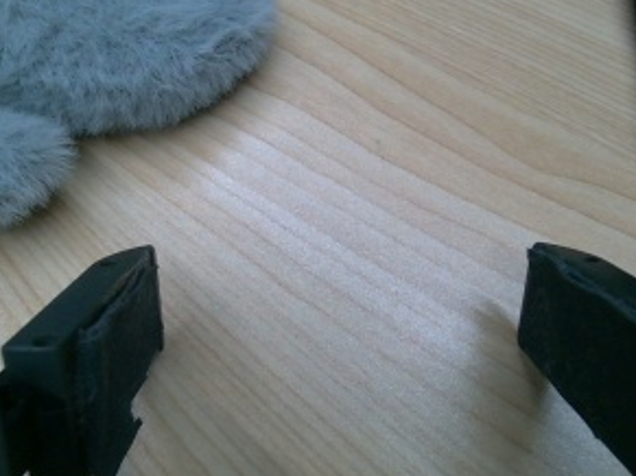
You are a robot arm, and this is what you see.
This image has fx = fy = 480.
### I'd like the distance from the camera to point (604, 245). [metres]
0.118 m

### farther from camera: point (602, 53) or point (256, 363)?
point (602, 53)

### What's the distance to point (151, 14) from the camera position? [metres]
0.120 m

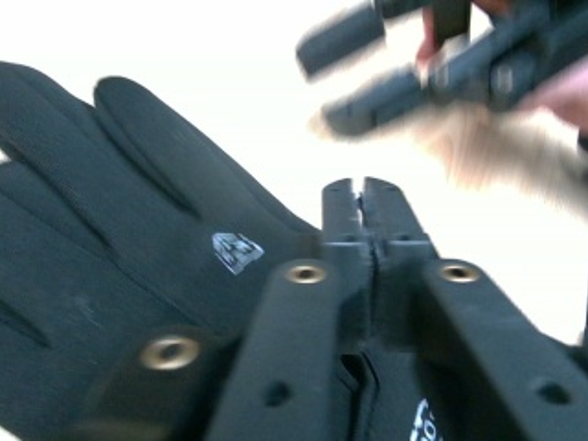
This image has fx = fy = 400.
### I'd like the distance from the camera to point (344, 192). [metres]
0.107 m

### farther from camera: point (168, 195) or point (432, 289)?
point (168, 195)

### What's the distance to point (395, 410) from the camera position? [metres]
0.147 m

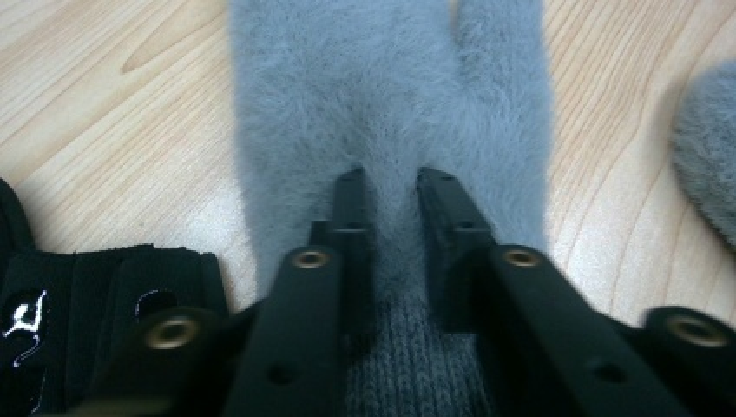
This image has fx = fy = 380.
### I'd like the distance from the camera to point (66, 145). [metres]
0.129 m

### farther from camera: point (186, 270) or point (205, 79)?
point (205, 79)

### What's the distance to point (4, 247) from the camera position? [metres]
0.101 m

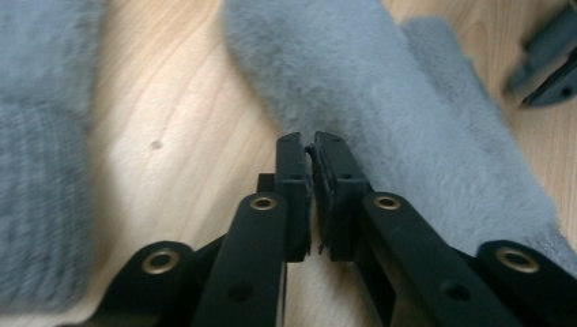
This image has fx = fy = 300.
### I'd like the distance from the camera to point (406, 47). [metres]
0.133 m

### farther from camera: point (261, 142) or point (134, 267)?
point (261, 142)

### What's the distance to point (173, 79) from the camera position? [metres]
0.135 m

